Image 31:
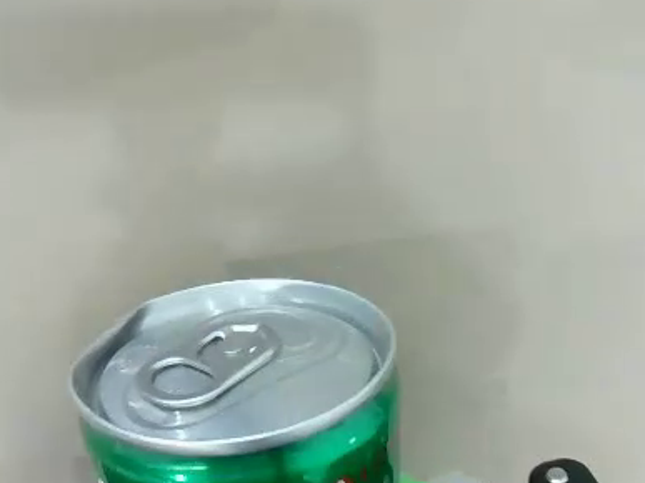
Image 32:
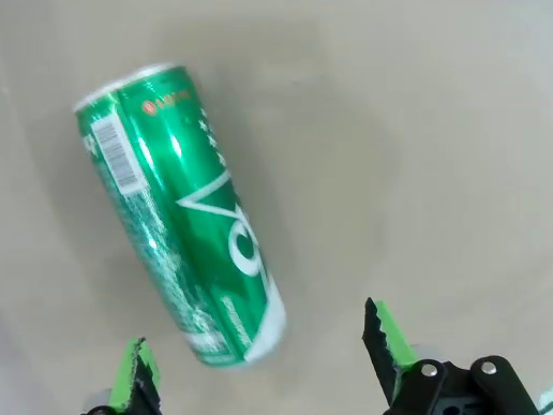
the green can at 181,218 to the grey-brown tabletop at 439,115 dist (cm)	16.2
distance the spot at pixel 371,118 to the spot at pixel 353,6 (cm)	6.3
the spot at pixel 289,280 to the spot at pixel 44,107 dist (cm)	17.2
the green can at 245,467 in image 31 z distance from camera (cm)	8.9
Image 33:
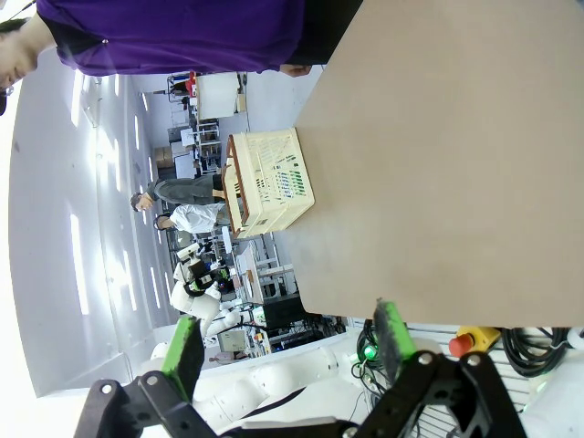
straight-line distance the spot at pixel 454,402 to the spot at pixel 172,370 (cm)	9.8
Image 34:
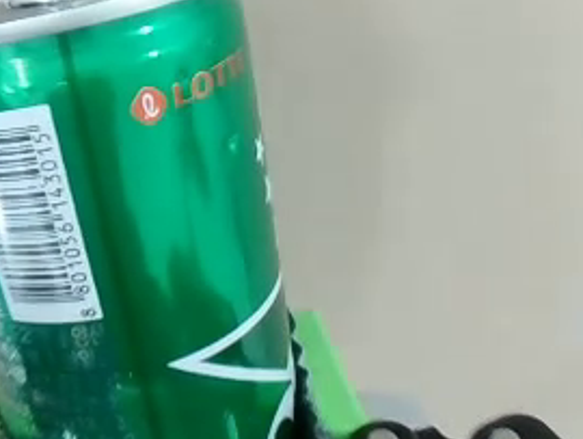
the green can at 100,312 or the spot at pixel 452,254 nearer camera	green can at 100,312
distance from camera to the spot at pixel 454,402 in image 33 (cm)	9.1
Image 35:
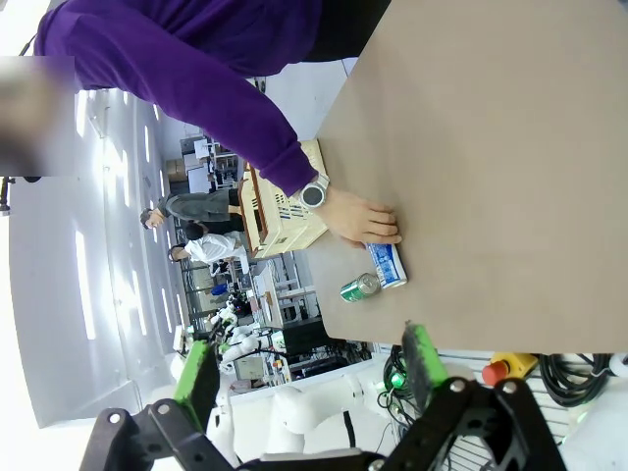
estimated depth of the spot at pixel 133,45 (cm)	44.6
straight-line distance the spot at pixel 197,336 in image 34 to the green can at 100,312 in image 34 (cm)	1.5
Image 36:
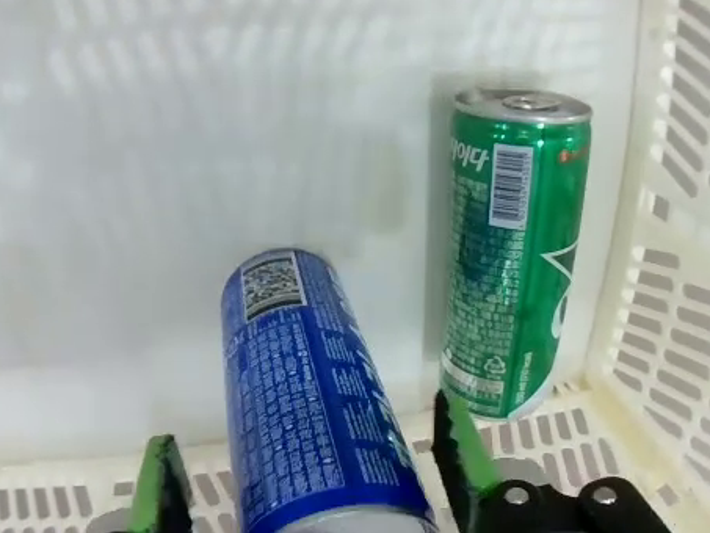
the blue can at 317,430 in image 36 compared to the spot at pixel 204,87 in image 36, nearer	blue can at 317,430 in image 36
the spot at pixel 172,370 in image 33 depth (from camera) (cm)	10.5
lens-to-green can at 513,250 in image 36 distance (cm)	19.4
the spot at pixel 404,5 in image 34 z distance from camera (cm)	23.1
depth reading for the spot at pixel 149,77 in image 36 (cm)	18.6
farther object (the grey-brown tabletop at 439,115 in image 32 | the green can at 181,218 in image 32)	grey-brown tabletop
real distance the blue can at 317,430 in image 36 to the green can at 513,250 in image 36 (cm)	9.7
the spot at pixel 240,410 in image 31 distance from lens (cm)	9.6
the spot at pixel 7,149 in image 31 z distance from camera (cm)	12.1
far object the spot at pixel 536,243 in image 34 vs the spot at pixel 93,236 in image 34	spot at pixel 536,243 in image 34
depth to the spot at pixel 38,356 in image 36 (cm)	22.5
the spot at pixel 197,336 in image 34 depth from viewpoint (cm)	11.2
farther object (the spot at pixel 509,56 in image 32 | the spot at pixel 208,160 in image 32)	spot at pixel 509,56 in image 32
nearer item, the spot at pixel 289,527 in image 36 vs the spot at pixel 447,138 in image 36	spot at pixel 289,527 in image 36
